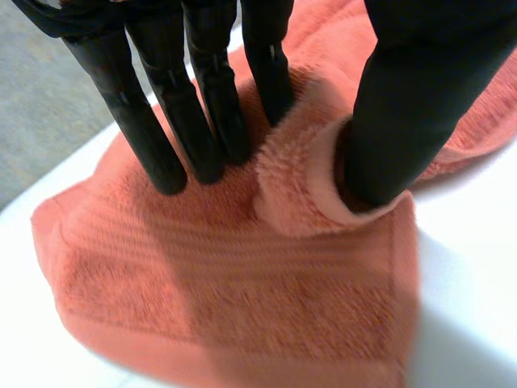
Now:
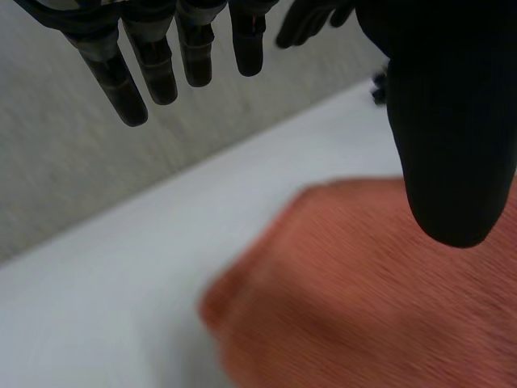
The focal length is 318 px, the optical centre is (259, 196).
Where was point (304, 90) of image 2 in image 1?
out of view
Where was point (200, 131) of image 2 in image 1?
out of view
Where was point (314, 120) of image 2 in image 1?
out of view
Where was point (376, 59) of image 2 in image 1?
out of view
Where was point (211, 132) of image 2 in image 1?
out of view
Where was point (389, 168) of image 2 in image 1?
out of view
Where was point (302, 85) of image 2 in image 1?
out of view
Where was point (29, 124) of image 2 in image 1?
out of view
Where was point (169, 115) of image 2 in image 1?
out of view
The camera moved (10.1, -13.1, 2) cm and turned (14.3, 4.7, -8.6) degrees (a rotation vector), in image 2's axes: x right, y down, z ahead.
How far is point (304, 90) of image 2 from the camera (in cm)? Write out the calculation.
Match in image 1: out of view, so can't triangulate
Depth by eye ≈ 81.5 cm
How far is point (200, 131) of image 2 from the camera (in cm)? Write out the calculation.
Match in image 1: out of view, so can't triangulate
Depth by eye ≈ 69.3 cm
